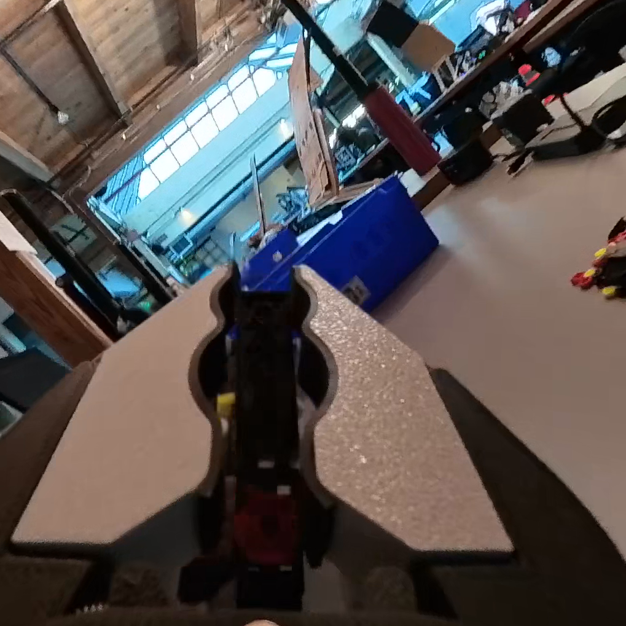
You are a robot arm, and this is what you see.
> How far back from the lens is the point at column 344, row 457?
7.6 centimeters
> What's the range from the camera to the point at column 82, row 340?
190.1 centimeters
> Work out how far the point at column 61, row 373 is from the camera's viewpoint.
140.5 centimeters
